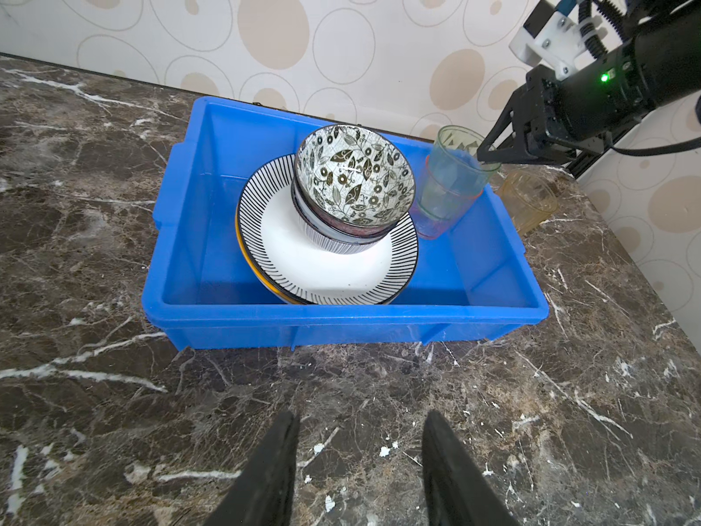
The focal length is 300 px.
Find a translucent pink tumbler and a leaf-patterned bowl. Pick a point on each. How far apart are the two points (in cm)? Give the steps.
Translucent pink tumbler: at (433, 220), depth: about 40.4 cm
Leaf-patterned bowl: at (354, 175), depth: about 33.1 cm
Offset in the image plane: about 11.4 cm
Depth offset = 40.4 - 33.1 = 7.3 cm
Distance = sqrt(offset in the image plane^2 + depth offset^2) = sqrt(11.4^2 + 7.3^2) = 13.5 cm
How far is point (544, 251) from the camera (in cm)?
52.7
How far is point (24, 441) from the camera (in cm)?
21.4
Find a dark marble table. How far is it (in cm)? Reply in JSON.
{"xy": [78, 228], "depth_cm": 30.4}
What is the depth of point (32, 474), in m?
0.21
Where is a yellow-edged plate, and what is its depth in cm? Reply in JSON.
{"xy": [251, 257], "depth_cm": 27.0}
